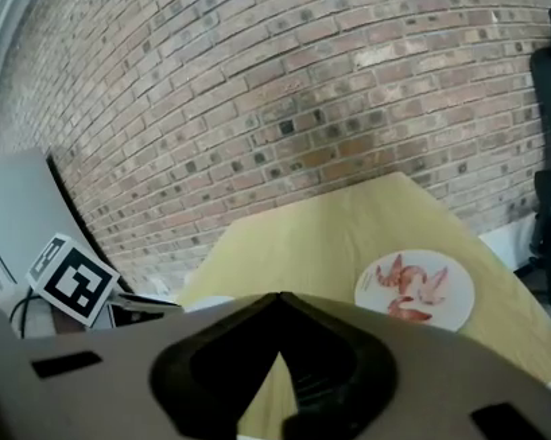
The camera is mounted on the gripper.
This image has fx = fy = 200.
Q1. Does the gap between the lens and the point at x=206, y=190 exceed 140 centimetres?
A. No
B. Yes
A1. A

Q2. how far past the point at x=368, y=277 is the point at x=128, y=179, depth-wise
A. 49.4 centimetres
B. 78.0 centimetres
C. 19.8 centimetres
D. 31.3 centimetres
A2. A

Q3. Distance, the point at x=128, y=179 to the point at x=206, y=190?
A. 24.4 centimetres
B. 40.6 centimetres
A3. B

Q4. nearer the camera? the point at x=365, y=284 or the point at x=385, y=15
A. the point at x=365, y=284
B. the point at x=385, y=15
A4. A

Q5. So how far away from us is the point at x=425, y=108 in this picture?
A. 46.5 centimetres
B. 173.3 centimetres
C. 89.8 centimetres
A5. A

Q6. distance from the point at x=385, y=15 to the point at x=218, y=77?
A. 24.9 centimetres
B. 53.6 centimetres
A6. B

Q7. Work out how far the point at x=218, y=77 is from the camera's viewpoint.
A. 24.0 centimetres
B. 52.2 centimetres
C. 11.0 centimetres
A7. B

